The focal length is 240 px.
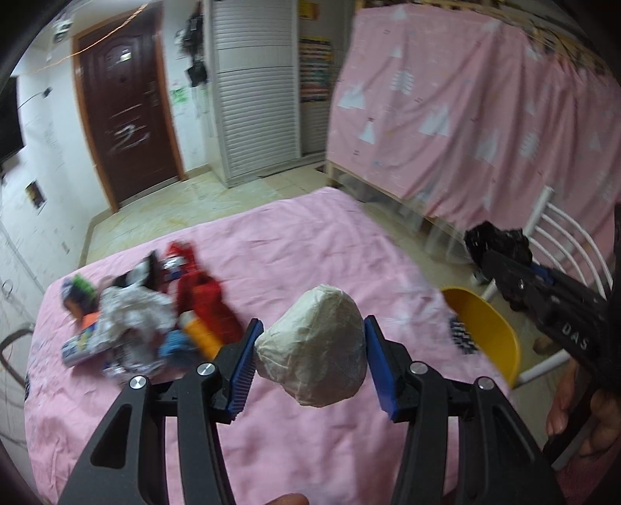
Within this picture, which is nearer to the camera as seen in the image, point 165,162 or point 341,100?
point 341,100

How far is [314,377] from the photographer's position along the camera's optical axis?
0.289ft

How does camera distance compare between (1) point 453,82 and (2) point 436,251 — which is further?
(2) point 436,251

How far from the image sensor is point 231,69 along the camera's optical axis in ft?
4.151

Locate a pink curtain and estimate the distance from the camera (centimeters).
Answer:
[484,115], 80.2 centimeters

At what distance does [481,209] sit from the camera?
1017 mm

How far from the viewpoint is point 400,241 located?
144.0 centimetres

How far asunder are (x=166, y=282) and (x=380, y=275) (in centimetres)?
23.6

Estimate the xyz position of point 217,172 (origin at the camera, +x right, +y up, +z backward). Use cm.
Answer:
(-88.7, 87.3, -200.8)

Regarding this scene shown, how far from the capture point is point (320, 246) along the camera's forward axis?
28.4 cm

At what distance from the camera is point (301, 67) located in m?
1.572

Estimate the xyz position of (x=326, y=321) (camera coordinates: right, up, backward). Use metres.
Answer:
(0.006, -0.023, -0.095)

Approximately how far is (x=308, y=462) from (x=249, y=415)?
0.192 ft

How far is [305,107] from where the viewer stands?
74.14 inches

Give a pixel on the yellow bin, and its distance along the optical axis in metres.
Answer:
[484,326], 0.368 metres

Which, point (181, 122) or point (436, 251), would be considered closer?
point (436, 251)

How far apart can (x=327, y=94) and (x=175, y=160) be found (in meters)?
1.667

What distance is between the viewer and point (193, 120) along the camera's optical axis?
1816mm

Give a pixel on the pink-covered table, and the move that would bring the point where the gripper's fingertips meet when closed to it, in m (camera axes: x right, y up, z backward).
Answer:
[311,241], offset (0.000, 0.063, -0.160)

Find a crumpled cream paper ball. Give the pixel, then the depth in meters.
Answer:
(314, 346), 0.089 meters

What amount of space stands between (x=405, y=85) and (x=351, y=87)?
15.76 inches
